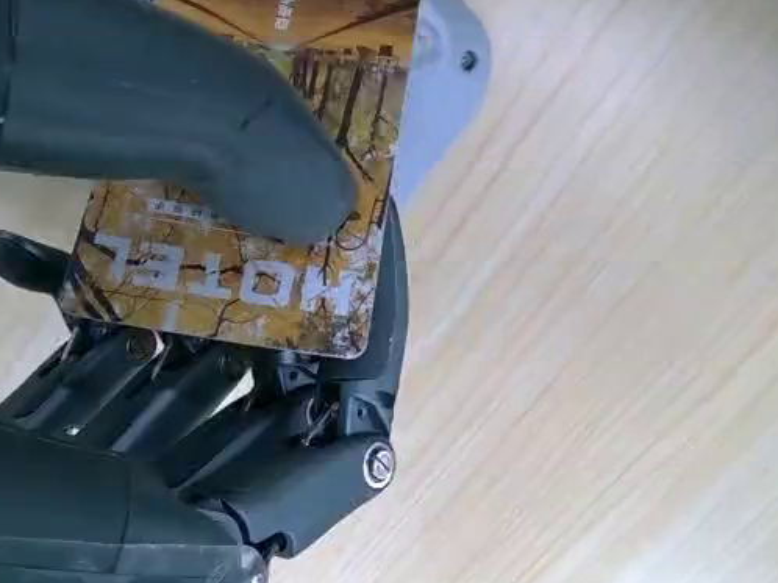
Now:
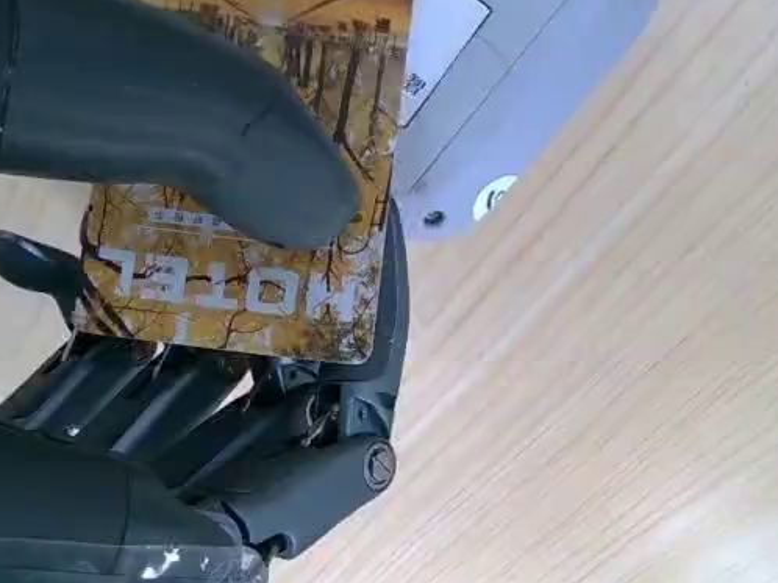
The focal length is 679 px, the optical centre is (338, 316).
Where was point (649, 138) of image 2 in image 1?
[499, 202]
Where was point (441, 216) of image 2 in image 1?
hidden
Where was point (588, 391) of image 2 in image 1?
[474, 434]
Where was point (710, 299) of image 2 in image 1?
[569, 342]
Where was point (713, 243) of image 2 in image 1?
[565, 291]
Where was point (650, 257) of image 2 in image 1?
[513, 306]
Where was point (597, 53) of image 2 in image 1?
[443, 129]
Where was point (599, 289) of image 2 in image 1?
[472, 337]
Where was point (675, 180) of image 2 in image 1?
[526, 238]
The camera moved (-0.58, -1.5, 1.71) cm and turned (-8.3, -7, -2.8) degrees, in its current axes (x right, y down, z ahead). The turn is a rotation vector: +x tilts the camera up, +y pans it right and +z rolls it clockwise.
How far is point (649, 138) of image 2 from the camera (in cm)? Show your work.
Match in image 1: (499, 202)
Lens distortion: small
Corrected for the turn = (499, 202) rotated by (8.3, 7, 2.8) degrees = (606, 102)
Shift in x = 606 - 649 = -43 px
Pixels from centre = 606 - 338 = 268 px
Depth = (focal length · move right - pixels from centre · move ahead) / shift = (679 · (-0.58) - 268 · 1.71) / (-43) = (-393.82 - 458.28) / (-43) = -852.1 / (-43) = 19.8 cm
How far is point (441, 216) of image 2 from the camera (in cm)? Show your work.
Match in image 1: hidden, so can't triangulate
Depth ≈ 17.5 cm
